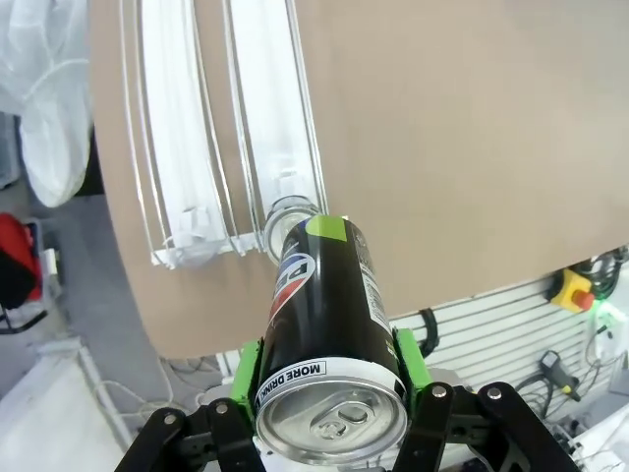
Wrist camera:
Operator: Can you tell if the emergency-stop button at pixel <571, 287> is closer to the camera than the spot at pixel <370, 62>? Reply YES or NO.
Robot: NO
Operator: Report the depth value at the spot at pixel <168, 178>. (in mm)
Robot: The depth is 388 millimetres.
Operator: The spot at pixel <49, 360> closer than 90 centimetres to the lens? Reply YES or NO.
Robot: NO
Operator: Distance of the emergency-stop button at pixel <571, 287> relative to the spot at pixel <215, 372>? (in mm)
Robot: Around 1365 millimetres, point to point.
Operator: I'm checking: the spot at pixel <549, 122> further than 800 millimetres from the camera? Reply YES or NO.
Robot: NO
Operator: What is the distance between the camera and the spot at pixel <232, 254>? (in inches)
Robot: It's roughly 16.7 inches from the lens.
